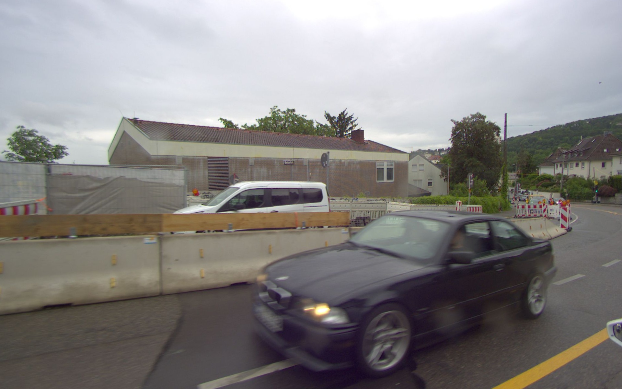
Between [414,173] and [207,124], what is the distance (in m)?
44.4

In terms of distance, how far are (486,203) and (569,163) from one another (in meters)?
69.4

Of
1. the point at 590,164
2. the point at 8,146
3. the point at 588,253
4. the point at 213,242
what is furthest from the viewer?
the point at 590,164

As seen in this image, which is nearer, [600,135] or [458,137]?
[458,137]

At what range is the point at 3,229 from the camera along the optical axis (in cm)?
394

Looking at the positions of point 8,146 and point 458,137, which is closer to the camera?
point 8,146

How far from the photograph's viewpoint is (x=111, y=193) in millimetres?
9161

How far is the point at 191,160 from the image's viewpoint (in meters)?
19.5

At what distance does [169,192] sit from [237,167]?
1214 centimetres

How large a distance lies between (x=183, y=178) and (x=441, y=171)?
52.2 metres

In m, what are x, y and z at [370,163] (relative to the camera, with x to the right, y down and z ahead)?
(5.70, -3.20, 31.84)

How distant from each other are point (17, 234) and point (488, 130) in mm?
57755

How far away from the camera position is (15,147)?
95.3 feet

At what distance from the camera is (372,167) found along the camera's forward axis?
105ft

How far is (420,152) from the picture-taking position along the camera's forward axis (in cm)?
5982

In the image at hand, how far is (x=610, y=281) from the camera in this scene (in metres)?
5.72

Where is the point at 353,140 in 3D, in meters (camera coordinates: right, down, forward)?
(4.48, -6.02, 35.73)

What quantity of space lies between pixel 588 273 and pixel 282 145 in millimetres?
20142

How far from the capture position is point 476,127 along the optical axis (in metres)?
51.0

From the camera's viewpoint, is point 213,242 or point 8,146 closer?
point 213,242

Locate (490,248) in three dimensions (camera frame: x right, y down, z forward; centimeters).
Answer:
(196, 55, 353)

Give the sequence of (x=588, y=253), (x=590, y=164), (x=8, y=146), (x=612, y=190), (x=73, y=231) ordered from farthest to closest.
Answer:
(x=590, y=164) → (x=612, y=190) → (x=8, y=146) → (x=588, y=253) → (x=73, y=231)

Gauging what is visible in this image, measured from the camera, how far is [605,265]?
724 centimetres
